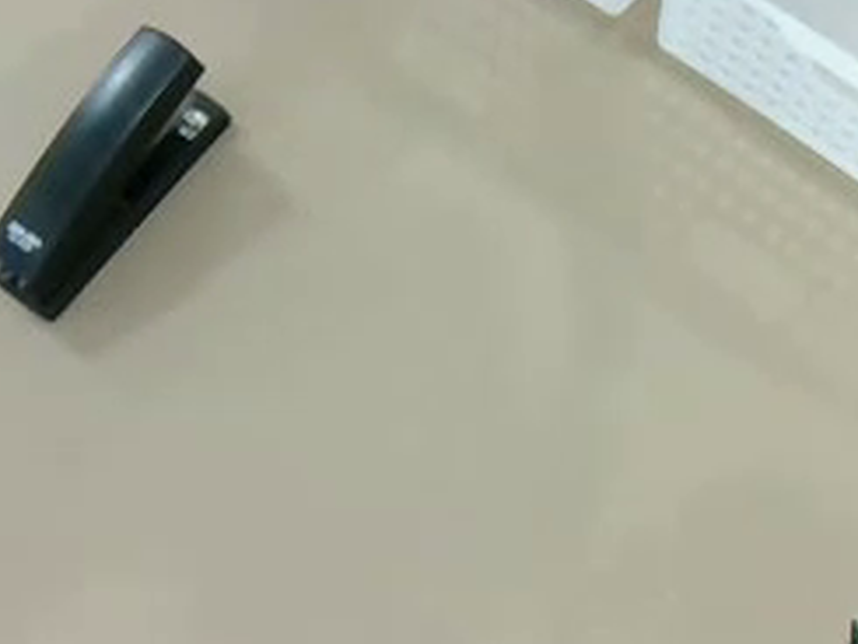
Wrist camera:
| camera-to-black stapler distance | 485 millimeters. |
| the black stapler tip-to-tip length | 116 millimeters. |
